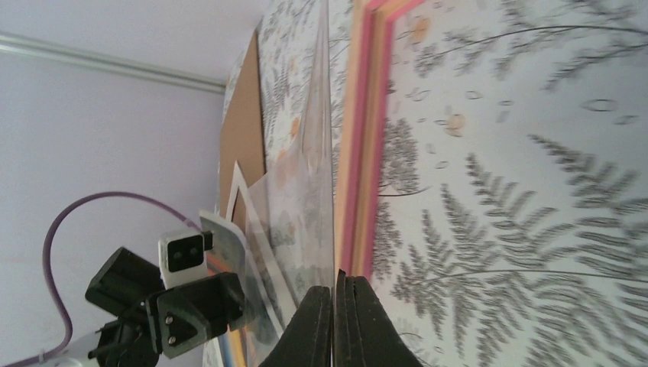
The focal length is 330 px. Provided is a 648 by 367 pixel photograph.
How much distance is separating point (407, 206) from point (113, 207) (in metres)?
0.782

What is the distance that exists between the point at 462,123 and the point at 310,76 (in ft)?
0.661

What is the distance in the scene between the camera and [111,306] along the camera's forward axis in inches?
16.01

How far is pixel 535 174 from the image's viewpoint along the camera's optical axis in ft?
0.399

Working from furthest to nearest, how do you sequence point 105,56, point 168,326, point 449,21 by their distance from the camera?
point 105,56 > point 168,326 > point 449,21

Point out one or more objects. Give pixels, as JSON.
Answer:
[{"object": "clear pane", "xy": [306, 176]}]

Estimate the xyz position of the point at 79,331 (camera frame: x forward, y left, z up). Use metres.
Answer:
(0.720, 0.545, -0.321)

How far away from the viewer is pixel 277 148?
1.307 feet

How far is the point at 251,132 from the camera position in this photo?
50.8 cm

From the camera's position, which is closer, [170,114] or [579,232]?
[579,232]

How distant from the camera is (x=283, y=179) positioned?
1.200ft

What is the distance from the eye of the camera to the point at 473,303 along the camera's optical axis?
0.140m

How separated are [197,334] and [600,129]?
1.160ft

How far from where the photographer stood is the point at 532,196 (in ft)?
0.401

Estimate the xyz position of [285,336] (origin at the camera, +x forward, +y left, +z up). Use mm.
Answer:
(63, 8, -29)

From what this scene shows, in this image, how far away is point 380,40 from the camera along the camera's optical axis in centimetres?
21.0

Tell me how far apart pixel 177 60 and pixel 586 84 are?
79.7cm

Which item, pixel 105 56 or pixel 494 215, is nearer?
pixel 494 215
